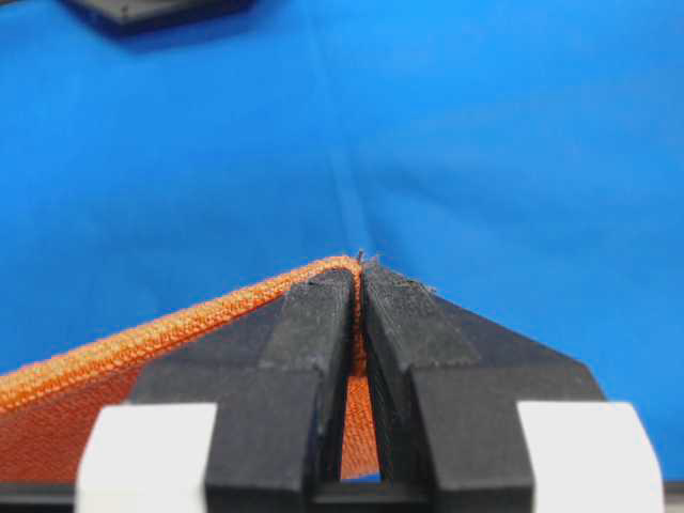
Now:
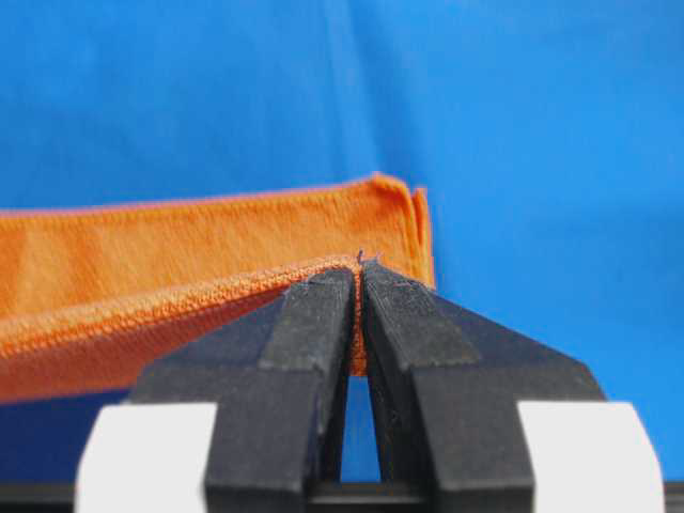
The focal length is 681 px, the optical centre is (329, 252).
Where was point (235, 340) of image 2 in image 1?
on the gripper
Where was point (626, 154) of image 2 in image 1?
[631, 343]
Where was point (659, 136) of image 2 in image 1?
[659, 321]
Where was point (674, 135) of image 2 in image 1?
[673, 319]
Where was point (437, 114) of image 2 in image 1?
hidden
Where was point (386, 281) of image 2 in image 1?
on the gripper
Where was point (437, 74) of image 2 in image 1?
[452, 282]
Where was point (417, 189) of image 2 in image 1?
hidden
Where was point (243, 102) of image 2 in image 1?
hidden
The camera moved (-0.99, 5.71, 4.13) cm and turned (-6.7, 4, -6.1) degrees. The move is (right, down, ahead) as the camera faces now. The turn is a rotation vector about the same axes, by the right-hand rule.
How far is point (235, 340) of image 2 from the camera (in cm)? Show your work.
In image 1: it moves with the camera, so can't triangulate
Depth by eye ≈ 9.3 cm
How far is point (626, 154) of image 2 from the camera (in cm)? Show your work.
In image 1: (631, 343)
Lens distortion: small
Without the rotation = (631, 343) rotated by (6.7, -4, 6.1) degrees = (566, 289)
Shift in y = 289 - 154 = 135 px
Pixels from centre = 289 - 252 = 37 px
Depth = (focal length × move down - pixels from centre × move ahead) / shift = (681 × 5.71 - 37 × 4.13) / 135 = (3888.51 - 152.81) / 135 = 3735.7 / 135 = 27.7 cm
